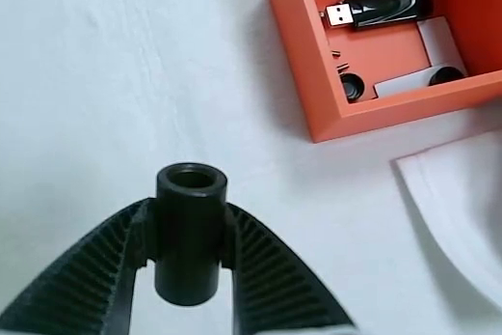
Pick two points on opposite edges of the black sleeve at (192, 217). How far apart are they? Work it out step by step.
Physical span ≈ 4.6 cm
Opposite edges: (188, 306), (195, 164)
Span in pixels = √((195 − 188)² + (306 − 164)²) = 142 px
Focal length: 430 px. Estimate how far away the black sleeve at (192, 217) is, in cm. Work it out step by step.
Distance from the camera = focal length × physical span ÷ span in pixels = 430 × 4.6 ÷ 142 = 13.9 cm
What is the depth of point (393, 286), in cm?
22.4
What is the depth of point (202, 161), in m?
0.240
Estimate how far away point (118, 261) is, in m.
0.108
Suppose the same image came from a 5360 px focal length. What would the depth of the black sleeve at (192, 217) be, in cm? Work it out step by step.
Distance from the camera = focal length × physical span ÷ span in pixels = 5360 × 4.6 ÷ 142 = 173.6 cm
